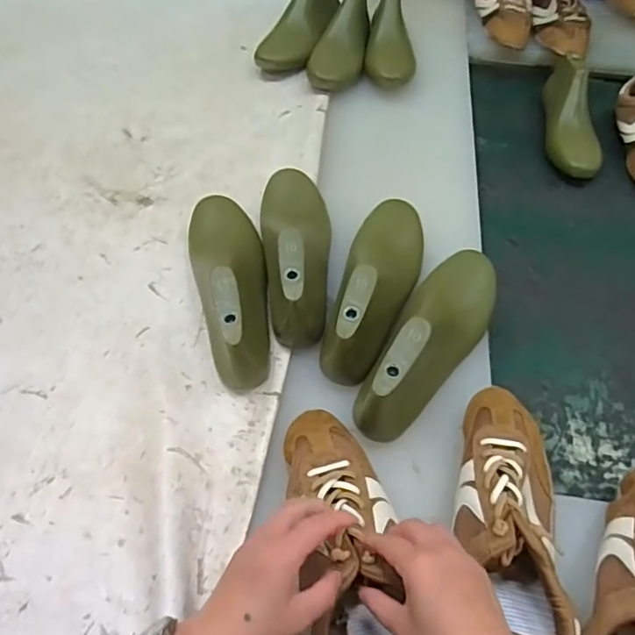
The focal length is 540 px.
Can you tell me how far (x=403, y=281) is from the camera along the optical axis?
0.64m

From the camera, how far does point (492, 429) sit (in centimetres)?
50.7

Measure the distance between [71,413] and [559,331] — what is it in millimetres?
587

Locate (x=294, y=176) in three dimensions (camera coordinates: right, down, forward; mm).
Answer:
(-31, -187, 721)

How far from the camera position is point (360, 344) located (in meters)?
0.57

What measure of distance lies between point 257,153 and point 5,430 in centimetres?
49.8

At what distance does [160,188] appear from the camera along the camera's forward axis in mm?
764

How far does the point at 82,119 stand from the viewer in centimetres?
86.3

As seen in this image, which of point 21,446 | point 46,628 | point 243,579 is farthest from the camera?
point 21,446

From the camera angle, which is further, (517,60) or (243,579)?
(517,60)

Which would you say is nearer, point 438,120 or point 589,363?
point 589,363

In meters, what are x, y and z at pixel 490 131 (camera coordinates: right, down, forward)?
(0.304, -0.325, 0.952)

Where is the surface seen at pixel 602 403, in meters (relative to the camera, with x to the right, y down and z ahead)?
(0.334, 0.101, 0.638)

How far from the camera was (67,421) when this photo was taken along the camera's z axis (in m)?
0.56

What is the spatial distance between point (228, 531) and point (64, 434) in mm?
199

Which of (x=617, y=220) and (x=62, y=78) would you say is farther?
(x=62, y=78)

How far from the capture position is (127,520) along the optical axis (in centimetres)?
50.0

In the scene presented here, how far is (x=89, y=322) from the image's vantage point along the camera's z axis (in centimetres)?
63.6

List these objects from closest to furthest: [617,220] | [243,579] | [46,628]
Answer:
[243,579], [46,628], [617,220]

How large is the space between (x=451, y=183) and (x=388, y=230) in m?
0.16

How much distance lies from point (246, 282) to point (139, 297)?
15.4cm

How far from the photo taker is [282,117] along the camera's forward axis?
2.855ft

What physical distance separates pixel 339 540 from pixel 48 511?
0.28 meters
